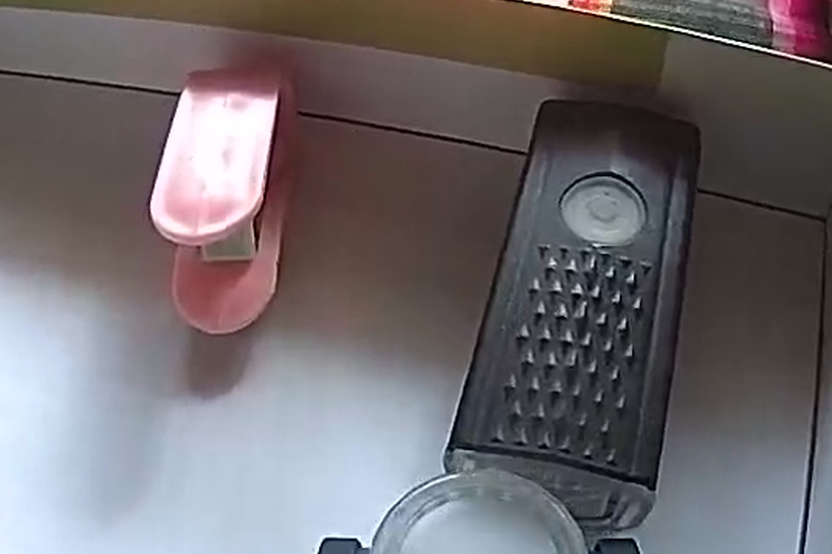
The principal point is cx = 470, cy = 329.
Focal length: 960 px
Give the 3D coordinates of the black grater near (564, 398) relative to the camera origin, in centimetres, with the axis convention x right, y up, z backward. (1.3, -0.9, -12.4)
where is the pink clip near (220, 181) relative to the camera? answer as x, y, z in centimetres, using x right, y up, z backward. (-3.7, 2.2, -14.1)
